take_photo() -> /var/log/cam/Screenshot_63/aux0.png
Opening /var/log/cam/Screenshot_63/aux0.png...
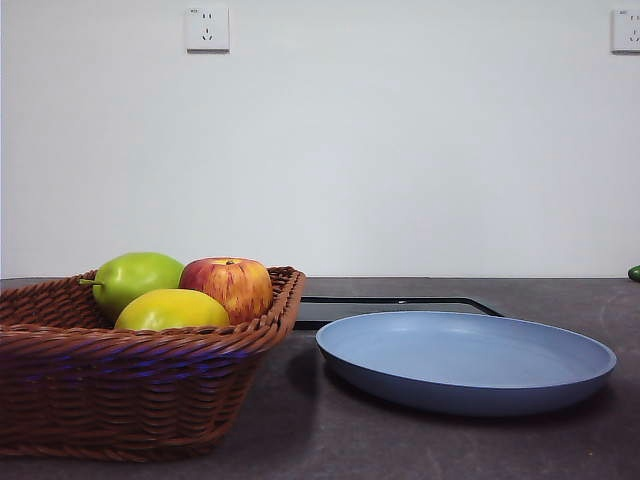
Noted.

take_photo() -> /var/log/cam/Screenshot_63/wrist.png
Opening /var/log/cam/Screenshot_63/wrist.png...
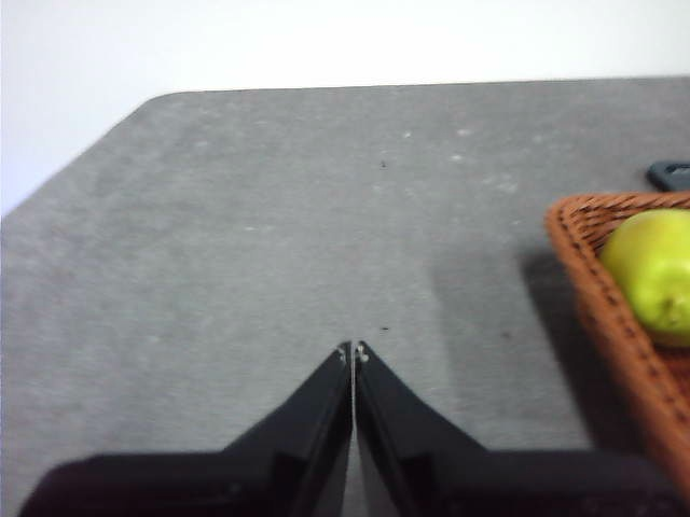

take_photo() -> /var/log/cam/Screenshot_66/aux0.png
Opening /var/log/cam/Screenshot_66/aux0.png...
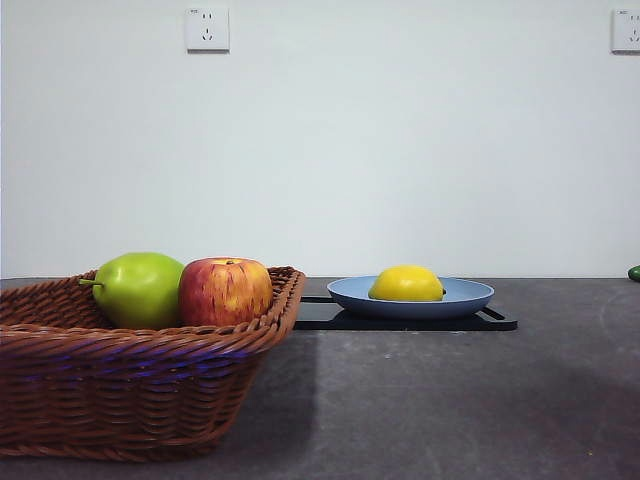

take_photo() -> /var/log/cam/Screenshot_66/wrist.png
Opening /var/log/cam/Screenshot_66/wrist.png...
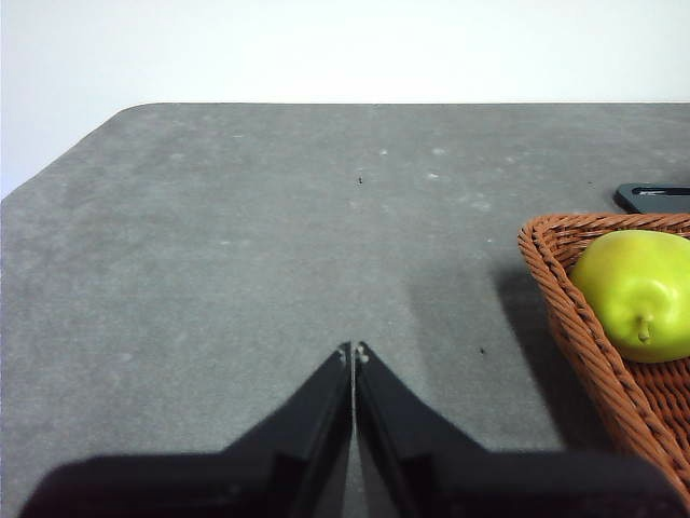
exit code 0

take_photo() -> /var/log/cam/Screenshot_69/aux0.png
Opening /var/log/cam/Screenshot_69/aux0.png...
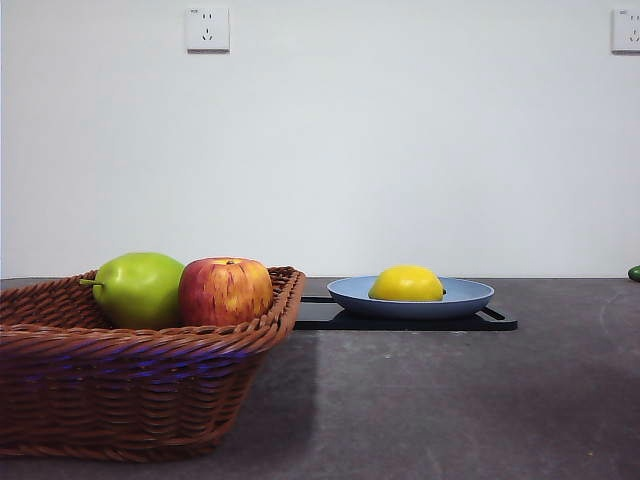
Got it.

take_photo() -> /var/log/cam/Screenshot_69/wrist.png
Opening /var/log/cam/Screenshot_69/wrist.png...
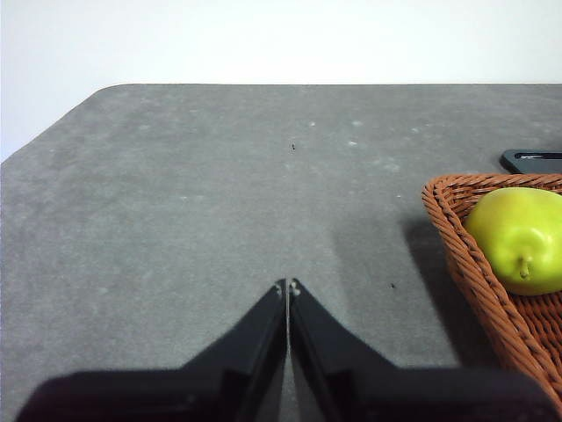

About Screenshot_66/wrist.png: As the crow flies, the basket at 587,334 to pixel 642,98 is 700 millimetres.
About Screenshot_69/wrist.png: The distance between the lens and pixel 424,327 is 271 millimetres.
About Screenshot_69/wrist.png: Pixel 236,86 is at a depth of 743 millimetres.
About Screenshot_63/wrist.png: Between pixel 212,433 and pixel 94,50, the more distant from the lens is pixel 94,50.
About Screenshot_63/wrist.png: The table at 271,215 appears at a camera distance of 429 millimetres.
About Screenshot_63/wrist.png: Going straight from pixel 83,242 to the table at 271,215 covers 153 millimetres.
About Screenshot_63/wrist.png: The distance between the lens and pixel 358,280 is 350 millimetres.
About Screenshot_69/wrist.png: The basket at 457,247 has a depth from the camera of 241 millimetres.
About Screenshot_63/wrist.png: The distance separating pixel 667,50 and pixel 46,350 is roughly 844 millimetres.
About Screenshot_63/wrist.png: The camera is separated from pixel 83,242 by 404 millimetres.
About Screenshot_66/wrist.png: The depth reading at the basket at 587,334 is 221 millimetres.
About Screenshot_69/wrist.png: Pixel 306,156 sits 491 millimetres from the camera.
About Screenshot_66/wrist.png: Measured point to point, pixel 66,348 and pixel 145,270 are 86 millimetres apart.
